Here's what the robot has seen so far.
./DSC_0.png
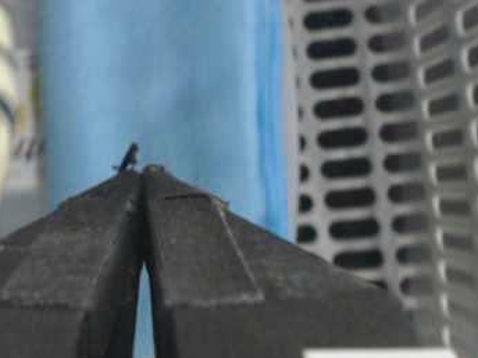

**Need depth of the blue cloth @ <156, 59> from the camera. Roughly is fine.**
~311 mm

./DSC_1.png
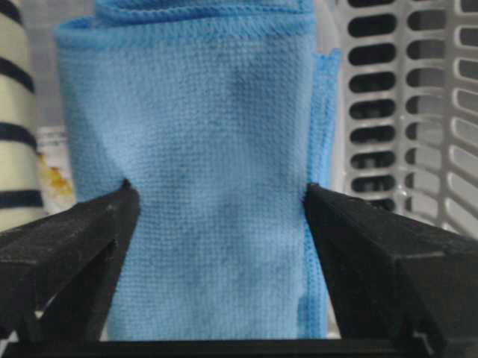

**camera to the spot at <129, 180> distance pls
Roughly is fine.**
~154 mm

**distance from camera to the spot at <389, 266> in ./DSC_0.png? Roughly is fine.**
~435 mm

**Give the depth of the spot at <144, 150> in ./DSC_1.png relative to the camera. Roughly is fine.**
~153 mm

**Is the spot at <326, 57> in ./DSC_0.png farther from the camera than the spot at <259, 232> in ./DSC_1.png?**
Yes

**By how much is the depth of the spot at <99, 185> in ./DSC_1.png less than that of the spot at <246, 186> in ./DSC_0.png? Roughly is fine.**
151 mm

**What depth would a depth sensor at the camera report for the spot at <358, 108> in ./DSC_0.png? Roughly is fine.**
~441 mm

